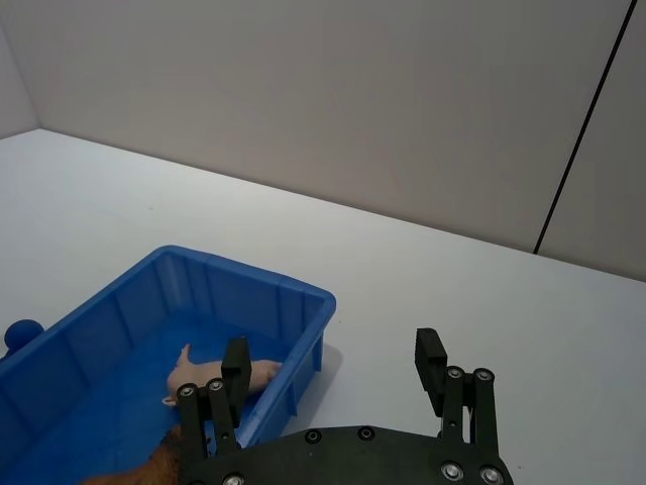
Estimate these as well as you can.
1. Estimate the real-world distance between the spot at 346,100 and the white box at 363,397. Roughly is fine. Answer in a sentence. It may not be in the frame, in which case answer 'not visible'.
not visible
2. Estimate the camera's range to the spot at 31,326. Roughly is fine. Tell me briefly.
33 cm or so.
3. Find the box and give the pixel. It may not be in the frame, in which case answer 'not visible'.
253,274
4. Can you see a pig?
yes
